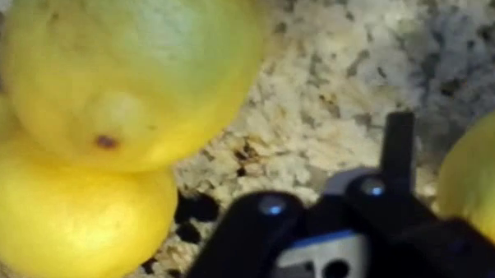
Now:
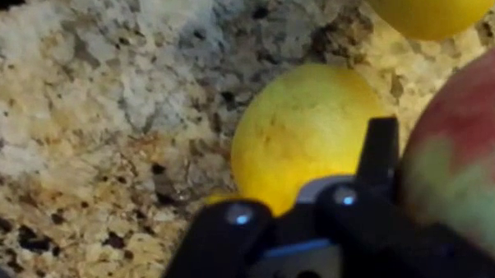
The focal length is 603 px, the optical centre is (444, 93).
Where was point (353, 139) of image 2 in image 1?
[199, 43]
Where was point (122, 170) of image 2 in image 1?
out of view
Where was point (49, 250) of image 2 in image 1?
out of view
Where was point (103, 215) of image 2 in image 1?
out of view
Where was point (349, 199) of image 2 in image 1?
on the gripper
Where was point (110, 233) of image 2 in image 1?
out of view
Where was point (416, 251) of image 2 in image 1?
on the gripper
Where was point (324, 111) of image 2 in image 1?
out of view
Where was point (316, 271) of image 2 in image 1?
on the gripper
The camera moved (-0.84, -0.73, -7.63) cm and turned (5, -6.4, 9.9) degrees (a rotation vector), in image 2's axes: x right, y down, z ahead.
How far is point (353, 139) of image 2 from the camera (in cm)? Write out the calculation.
In image 1: (199, 43)
Lens distortion: small
With the camera's turn undone = (199, 43) rotated by (-5, 6.4, -9.9) degrees = (274, 132)
Disparity in x = 274 - 353 = -79 px
Pixels from centre = 274 - 444 = -170 px
Depth = (focal length * move right - pixels from centre * move ahead) / disparity = (603 * (-0.84) - (-170) * (-7.63)) / (-79) = (-506.52 - 1297.1) / (-79) = -1803.62 / (-79) = 22.8 cm
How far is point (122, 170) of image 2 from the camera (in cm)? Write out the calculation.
In image 1: out of view, so can't triangulate
Depth: about 31.0 cm
